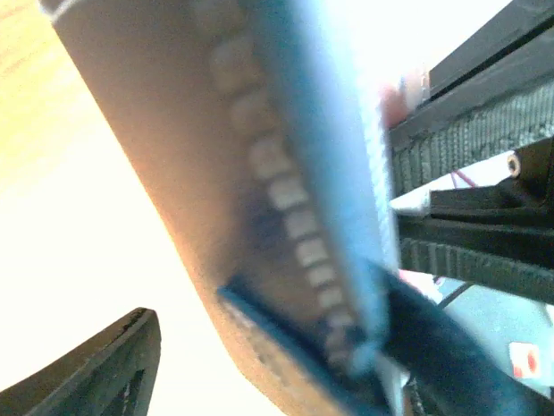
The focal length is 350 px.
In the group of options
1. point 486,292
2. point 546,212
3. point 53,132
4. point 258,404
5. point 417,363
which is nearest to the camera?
point 417,363

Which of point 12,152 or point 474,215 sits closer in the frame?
point 474,215

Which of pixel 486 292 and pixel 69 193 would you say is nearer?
pixel 69 193

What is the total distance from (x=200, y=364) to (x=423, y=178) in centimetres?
27.6

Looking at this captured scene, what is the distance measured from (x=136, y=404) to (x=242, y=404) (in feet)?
0.839

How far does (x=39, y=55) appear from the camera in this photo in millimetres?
252

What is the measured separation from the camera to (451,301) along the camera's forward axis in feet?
1.669

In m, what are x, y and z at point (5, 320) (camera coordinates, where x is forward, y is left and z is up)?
(0.217, 0.172, -0.071)

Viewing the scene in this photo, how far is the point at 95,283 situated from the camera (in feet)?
0.822

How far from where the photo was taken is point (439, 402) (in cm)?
6.5

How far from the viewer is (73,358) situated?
0.066 meters

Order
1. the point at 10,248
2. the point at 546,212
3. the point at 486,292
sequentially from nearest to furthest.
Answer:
the point at 546,212 → the point at 10,248 → the point at 486,292

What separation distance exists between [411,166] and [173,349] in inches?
10.51

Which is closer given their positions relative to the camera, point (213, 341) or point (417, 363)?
point (417, 363)

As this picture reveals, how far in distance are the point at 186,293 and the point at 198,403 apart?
0.087 meters

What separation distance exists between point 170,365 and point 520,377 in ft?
2.024

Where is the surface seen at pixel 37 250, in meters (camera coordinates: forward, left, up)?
(0.233, 0.163, -0.028)

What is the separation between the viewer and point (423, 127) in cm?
6.2

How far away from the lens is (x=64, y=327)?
9.26 inches

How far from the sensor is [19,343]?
22.0cm

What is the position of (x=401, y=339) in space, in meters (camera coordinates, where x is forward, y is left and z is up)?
(0.062, -0.022, -0.023)

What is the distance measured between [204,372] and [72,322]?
110 millimetres

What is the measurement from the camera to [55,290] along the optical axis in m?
0.235
